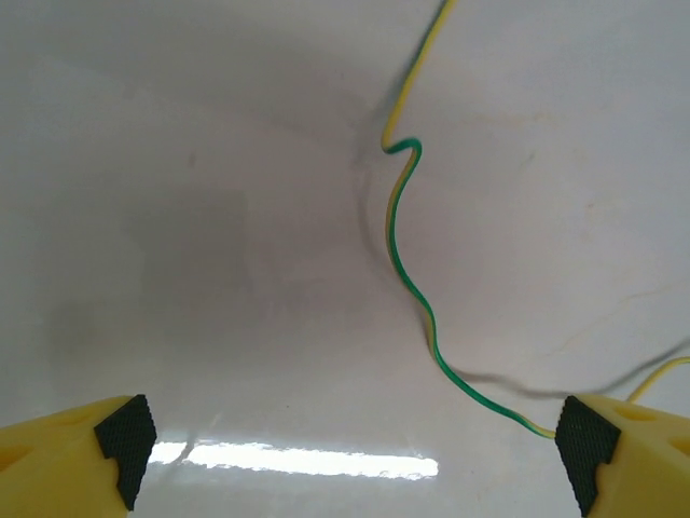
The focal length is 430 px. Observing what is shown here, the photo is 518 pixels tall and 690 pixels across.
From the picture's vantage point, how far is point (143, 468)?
0.093 meters

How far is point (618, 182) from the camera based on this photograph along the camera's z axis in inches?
6.61

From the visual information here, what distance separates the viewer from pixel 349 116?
5.07 inches

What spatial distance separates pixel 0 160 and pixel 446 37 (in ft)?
0.429

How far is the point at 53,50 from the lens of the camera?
0.102 metres

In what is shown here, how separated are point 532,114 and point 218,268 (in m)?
0.120

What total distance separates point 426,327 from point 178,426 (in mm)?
82

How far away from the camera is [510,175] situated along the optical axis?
15.0 centimetres

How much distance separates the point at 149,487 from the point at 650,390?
20.0 centimetres

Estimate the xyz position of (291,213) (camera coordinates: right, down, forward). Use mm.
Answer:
(-16, -13, 125)

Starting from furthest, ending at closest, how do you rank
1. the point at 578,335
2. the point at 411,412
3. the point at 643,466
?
the point at 578,335, the point at 411,412, the point at 643,466

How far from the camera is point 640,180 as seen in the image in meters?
0.172

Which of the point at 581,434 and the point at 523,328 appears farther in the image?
the point at 523,328

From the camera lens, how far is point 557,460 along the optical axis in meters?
0.169

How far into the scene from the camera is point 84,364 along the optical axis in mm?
110

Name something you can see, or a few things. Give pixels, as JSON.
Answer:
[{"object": "yellow-green cable", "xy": [396, 259]}]

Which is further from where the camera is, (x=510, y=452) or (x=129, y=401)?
(x=510, y=452)

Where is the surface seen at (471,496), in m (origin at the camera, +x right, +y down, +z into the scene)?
(0.047, 0.088, 0.156)
